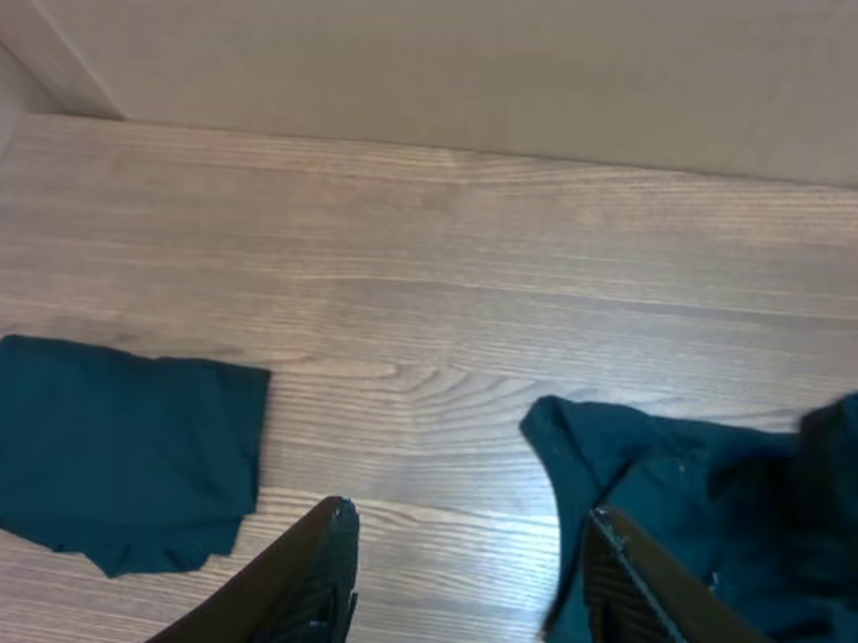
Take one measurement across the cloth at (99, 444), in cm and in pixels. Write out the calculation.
True size ≈ 16.5 cm
Endpoints: (85, 554), (112, 351)
Size in the image = √((112 − 85)² + (554 − 351)²) = 205 px
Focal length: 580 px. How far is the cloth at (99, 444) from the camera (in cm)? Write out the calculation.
Distance = focal length × true size ÷ size in the image = 580 × 16.5 ÷ 205 = 46.7 cm
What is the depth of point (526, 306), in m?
0.568
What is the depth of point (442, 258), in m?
0.589
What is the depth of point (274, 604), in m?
0.060
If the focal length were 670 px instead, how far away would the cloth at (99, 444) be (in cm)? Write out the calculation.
Distance = focal length × true size ÷ size in the image = 670 × 16.5 ÷ 205 = 53.9 cm
